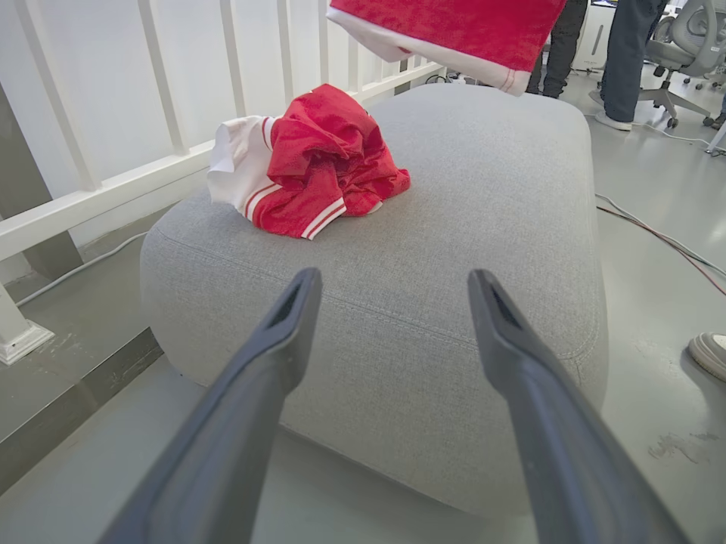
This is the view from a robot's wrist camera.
[request] So how far away from us is the white railing seen at (87, 196) in this picture?
[reply] approx. 62.7 centimetres
[request] I'd like the distance from the camera to the crumpled red-and-white garment seen at (314, 166).
[reply] approx. 37.5 centimetres
[request] For this image, determine the depth of the grey sofa seen at (473, 227).
[reply] approx. 40.5 centimetres
[request] Give me the range from the camera to point (660, 38).
[reply] approx. 234.9 centimetres
